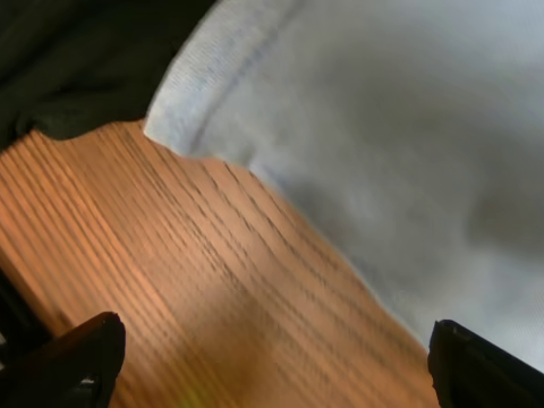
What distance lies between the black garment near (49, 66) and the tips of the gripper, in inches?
about 4.9 inches
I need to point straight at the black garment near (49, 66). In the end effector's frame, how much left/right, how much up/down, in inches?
left 3.3 inches and up 2.3 inches
